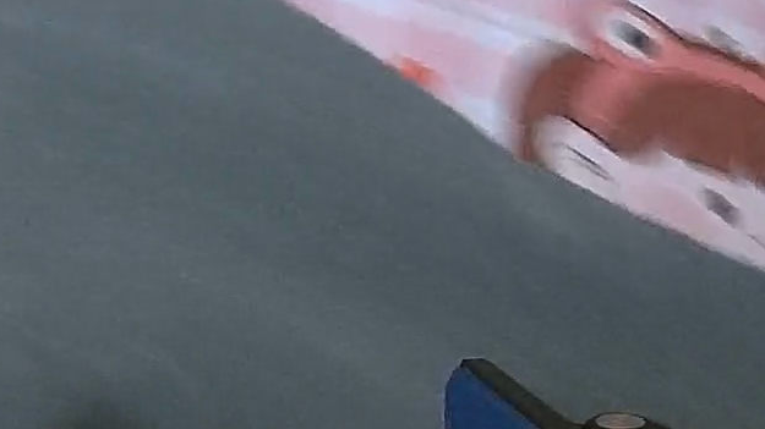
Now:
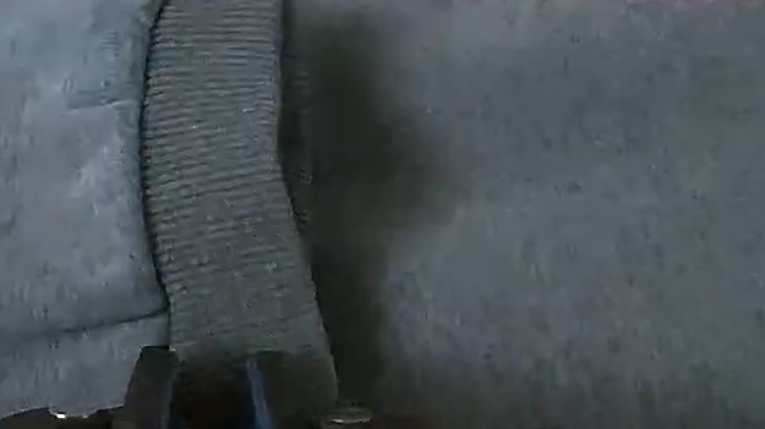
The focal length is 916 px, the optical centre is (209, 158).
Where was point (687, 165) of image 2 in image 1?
[687, 409]
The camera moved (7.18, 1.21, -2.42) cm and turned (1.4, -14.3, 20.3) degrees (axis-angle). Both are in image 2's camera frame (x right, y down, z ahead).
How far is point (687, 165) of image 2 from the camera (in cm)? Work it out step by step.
In image 1: (687, 409)
Lens distortion: too large to triangulate
Depth ≈ 18.6 cm
